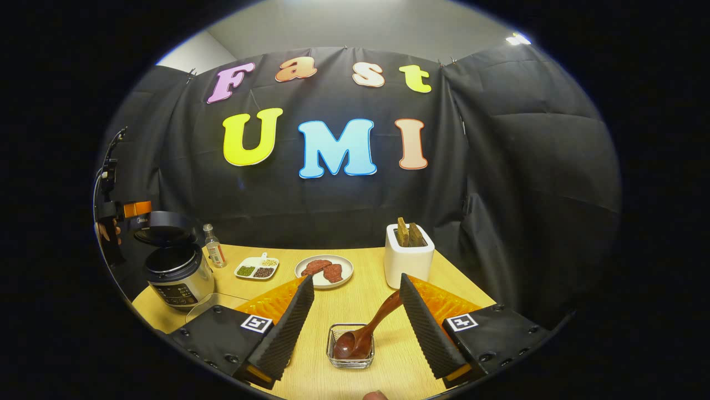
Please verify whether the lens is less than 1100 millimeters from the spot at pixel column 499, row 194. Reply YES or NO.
YES
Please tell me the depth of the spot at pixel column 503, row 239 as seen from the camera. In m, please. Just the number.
0.610
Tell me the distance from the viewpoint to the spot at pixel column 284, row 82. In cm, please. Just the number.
69.0
